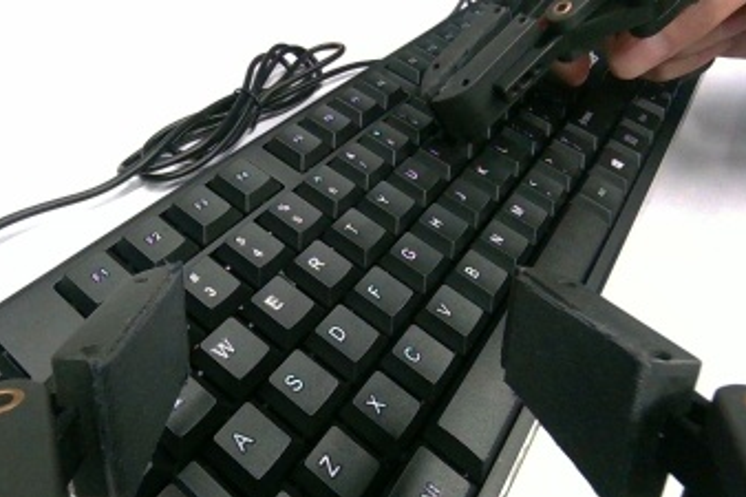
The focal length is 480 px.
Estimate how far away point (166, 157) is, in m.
0.179
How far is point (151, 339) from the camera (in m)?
0.076
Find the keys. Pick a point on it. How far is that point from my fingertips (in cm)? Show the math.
Where the fingertips would meet: at (345, 296), depth ≈ 11.4 cm
Keys: at (323, 277), depth ≈ 14.0 cm
Forward = object depth − fingertip depth = 14.0 − 11.4 = 2.6 cm
Right of the fingertips ≈ -0.4 cm
Down from the fingertips ≈ -0.4 cm
Distance = √(forward² + right² + down²) = √(2.6² + (-0.4)² + (-0.4)²) = 2.7 cm
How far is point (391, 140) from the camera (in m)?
0.184
